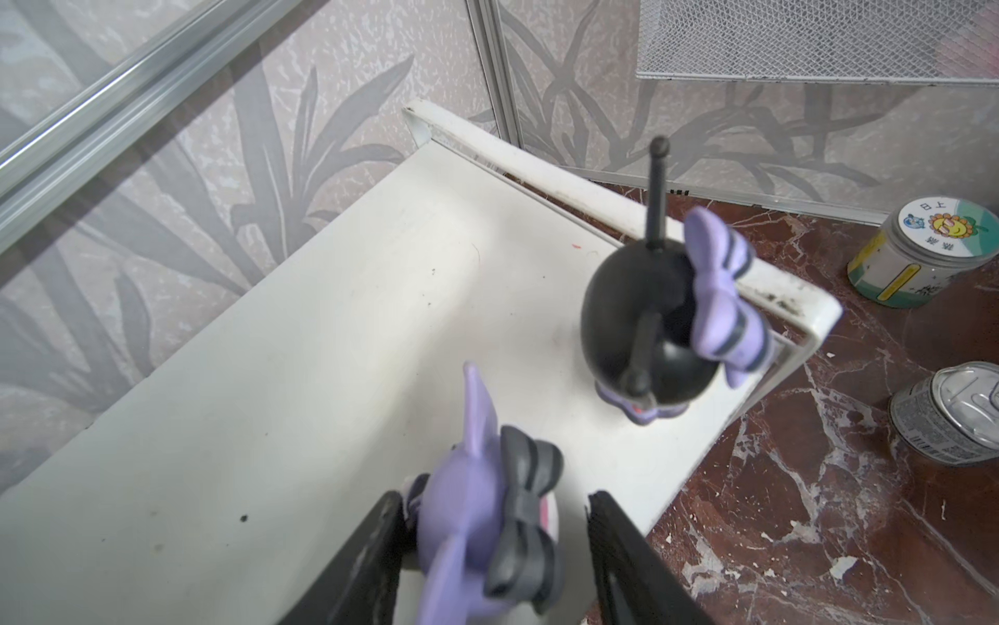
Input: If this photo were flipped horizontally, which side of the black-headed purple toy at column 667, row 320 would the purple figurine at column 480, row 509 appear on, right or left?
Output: right
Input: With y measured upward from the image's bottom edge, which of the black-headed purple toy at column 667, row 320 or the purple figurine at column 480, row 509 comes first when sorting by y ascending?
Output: the purple figurine
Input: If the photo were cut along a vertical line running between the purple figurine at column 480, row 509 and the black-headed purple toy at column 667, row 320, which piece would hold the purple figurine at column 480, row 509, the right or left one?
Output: left
